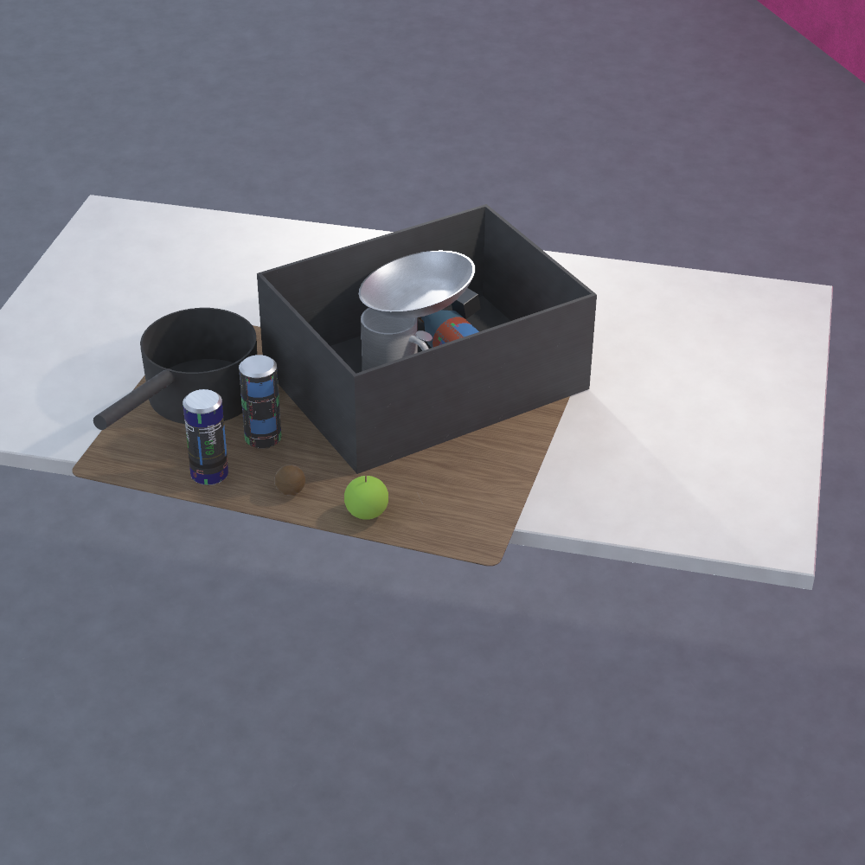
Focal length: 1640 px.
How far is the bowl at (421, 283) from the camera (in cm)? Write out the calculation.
Physical span ≈ 17.6 cm
Endpoints: (361, 301), (474, 268)
Span in pixels = √((474 - 361)² + (301 - 268)²) = 118 px
Distance = focal length · physical span / span in pixels = 1640 · 17.6 / 118 = 244.6 cm
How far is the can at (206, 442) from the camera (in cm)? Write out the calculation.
Physical span ≈ 14.0 cm
Endpoints: (201, 389), (210, 485)
Span in pixels = √((210 - 201)² + (485 - 389)²) = 96 px
Distance = focal length · physical span / span in pixels = 1640 · 14.0 / 96 = 239.2 cm
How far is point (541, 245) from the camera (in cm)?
431.7
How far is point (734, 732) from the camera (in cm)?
299.2
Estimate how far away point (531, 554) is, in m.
3.366
